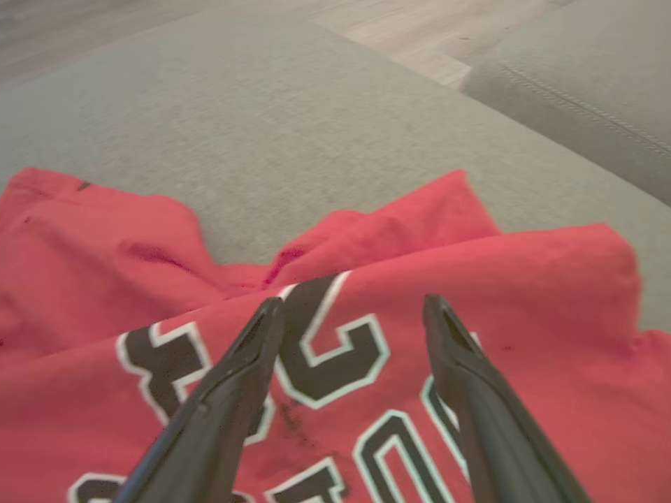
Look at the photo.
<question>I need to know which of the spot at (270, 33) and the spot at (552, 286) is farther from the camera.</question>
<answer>The spot at (270, 33).</answer>
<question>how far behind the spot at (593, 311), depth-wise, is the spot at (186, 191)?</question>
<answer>Approximately 0.094 meters.</answer>
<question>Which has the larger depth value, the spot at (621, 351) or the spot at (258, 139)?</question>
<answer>The spot at (258, 139).</answer>
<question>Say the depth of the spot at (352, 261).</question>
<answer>Approximately 0.137 meters.</answer>
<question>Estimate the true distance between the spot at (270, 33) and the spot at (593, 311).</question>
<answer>Approximately 0.406 meters.</answer>
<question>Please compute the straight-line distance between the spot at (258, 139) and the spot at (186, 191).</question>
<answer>Approximately 0.066 meters.</answer>
